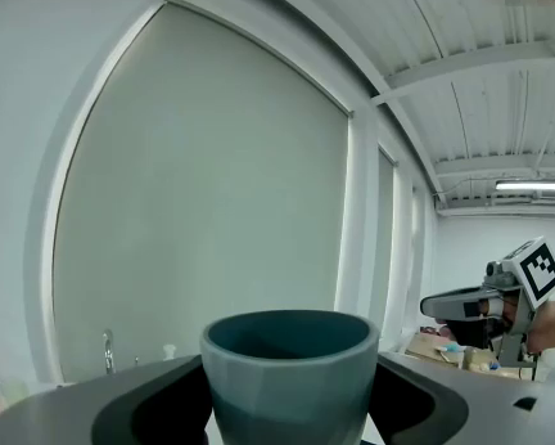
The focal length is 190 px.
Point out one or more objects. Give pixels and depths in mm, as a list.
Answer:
- cup (289, 407): 47 mm

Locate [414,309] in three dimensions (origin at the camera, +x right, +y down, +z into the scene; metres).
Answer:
(1.838, 1.108, 2.046)

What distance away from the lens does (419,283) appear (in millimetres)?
2107

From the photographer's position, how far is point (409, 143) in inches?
78.60

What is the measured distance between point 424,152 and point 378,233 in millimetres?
1243

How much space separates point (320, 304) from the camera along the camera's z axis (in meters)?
1.117

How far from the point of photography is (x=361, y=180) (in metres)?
1.321

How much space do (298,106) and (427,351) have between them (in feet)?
7.108

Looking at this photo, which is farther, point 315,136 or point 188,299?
point 315,136

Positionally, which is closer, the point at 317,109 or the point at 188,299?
the point at 188,299

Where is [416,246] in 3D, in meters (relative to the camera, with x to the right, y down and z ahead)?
(1.899, 0.263, 2.254)

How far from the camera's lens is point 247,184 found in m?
0.888

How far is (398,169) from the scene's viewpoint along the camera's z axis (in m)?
2.031

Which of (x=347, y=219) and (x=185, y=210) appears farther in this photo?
(x=347, y=219)

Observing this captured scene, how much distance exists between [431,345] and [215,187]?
217.8 centimetres

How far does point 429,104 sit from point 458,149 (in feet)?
3.133

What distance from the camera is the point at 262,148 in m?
0.958

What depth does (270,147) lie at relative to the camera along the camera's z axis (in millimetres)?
991
